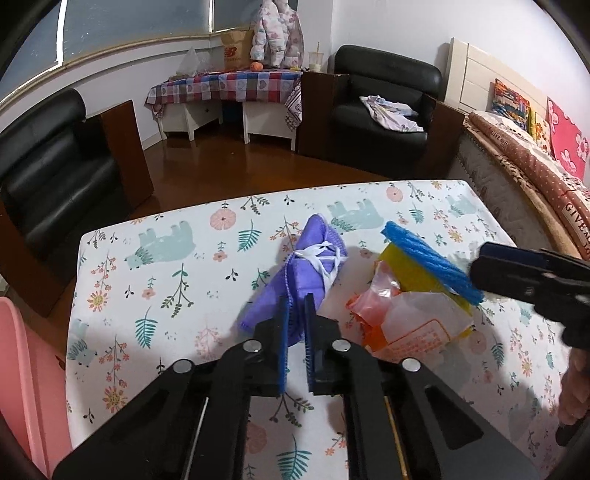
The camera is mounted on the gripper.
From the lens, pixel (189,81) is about 45.7 inches away.
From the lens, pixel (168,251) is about 6.7 inches away.
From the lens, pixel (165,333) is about 5.0 inches away.
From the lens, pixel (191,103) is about 54.4 inches away.
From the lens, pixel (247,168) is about 48.8 inches away.
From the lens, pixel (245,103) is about 49.2 inches away.
